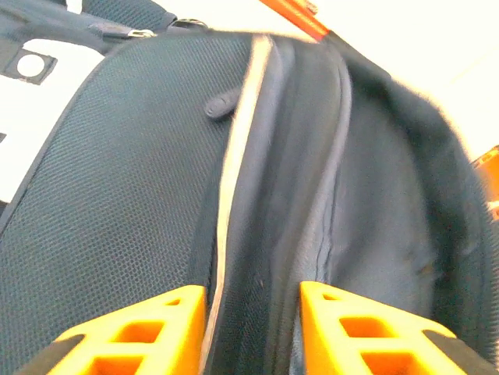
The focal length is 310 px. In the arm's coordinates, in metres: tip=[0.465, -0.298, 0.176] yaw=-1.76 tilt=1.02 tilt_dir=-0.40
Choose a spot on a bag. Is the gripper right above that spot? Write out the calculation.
Bag: at (117, 195)
Spot straight below the gripper: (247, 297)
Offset right in the image ~ -0.052 m
Offset up in the image ~ 0.057 m
Image right, in the arm's axes = (cos(yaw), sin(yaw)) = (cos(-1.76), sin(-1.76)) = (-0.188, -0.982)
Image up, in the arm's axes = (-sin(yaw), cos(yaw)) = (0.982, -0.188)
Move = offset right * image right + offset up * image up = -0.052 * (-0.188, -0.982) + 0.057 * (0.982, -0.188) = (0.066, 0.040) m
Target = tip + move = (0.465, -0.298) + (0.066, 0.040) = (0.531, -0.258) m
Distance to move = sqrt(0.066**2 + 0.040**2) = 0.077 m
Lined up (within 0.02 m)? 0.077 >= 0.02, so no
